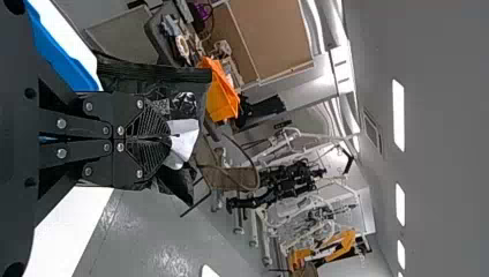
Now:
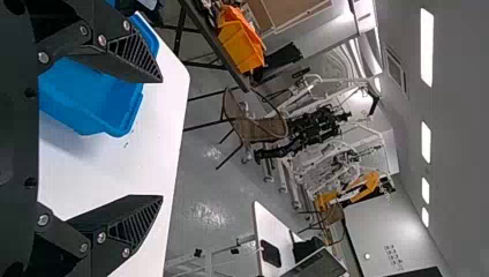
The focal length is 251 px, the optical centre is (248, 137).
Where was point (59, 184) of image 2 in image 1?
out of view
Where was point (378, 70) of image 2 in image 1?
[357, 130]
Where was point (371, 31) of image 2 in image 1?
[350, 94]
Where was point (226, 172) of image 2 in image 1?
[192, 221]
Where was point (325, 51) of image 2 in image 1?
[308, 106]
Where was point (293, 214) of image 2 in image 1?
[262, 271]
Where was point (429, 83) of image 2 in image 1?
[402, 148]
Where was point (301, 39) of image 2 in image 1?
[285, 93]
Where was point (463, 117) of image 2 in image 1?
[432, 183]
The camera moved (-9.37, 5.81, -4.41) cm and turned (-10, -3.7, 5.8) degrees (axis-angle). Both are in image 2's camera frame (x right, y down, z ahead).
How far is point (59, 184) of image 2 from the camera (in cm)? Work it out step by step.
Match in image 1: out of view, so can't triangulate
Estimated depth ≈ 34.0 cm
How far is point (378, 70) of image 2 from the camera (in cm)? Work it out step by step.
Match in image 1: (357, 130)
Lens distortion: small
With the camera's turn undone = (357, 130) rotated by (10, 3.7, -5.8) degrees = (376, 72)
Parallax in x = 376 - 378 = -2 px, too small to triangulate
Estimated depth ≈ 529.8 cm
